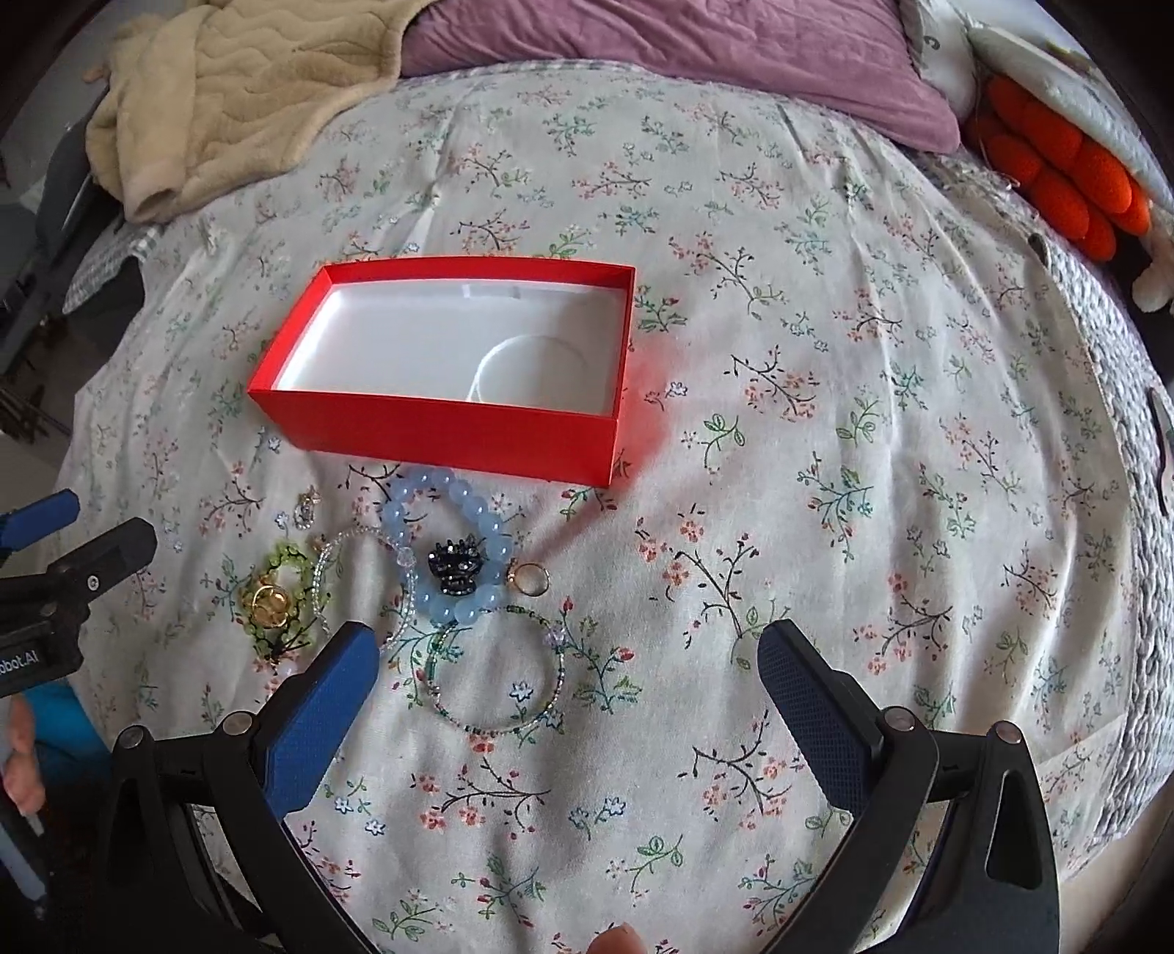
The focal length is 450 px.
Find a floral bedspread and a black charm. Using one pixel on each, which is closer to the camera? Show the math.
Floral bedspread: at (843, 331), depth ~ 24.1 cm
Black charm: at (455, 569), depth ~ 20.0 cm
Compare the depths: 20.0 < 24.1
Closer to the camera: black charm
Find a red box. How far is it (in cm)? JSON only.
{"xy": [447, 433], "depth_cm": 18.8}
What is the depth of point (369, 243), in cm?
28.4
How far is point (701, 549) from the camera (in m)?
0.196
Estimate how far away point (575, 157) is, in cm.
30.0
